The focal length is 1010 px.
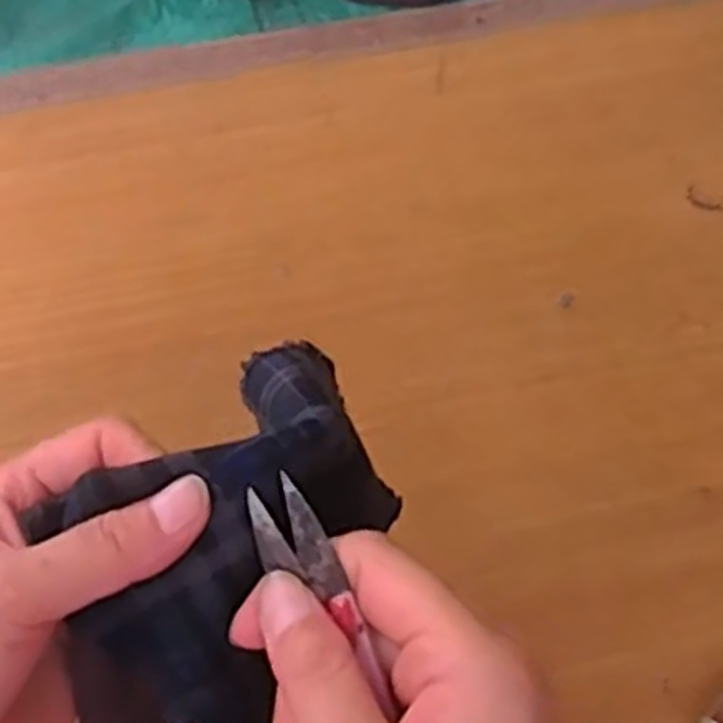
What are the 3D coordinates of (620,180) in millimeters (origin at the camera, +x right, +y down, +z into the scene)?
(282, -204, 1160)

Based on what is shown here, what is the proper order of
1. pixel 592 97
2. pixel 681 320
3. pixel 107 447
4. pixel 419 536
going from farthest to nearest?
pixel 592 97
pixel 681 320
pixel 419 536
pixel 107 447

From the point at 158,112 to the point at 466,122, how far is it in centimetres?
35.1

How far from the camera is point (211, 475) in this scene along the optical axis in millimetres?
291

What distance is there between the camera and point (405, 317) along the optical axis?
41.09 inches

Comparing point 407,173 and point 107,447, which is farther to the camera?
point 407,173

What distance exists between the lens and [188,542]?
28.6cm

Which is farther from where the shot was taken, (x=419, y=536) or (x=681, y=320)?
(x=681, y=320)

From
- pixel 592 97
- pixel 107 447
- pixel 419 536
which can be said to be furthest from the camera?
pixel 592 97

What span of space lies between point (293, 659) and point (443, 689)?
0.039 metres

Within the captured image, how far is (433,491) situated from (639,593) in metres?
0.195

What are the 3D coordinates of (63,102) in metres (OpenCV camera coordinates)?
(-0.337, -0.294, 1.091)

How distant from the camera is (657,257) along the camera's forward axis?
111.7cm

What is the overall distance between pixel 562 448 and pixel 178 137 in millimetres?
524

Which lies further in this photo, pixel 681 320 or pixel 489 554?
pixel 681 320

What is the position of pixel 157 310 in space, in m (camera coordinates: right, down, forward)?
(-0.213, -0.053, 1.033)

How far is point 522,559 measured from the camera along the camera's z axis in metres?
0.967

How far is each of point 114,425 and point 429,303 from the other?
2.501 feet

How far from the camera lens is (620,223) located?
113.6cm

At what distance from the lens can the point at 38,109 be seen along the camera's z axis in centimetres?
108.0

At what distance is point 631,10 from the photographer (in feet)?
4.150

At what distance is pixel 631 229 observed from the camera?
113.3cm

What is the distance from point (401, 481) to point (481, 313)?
20.4cm
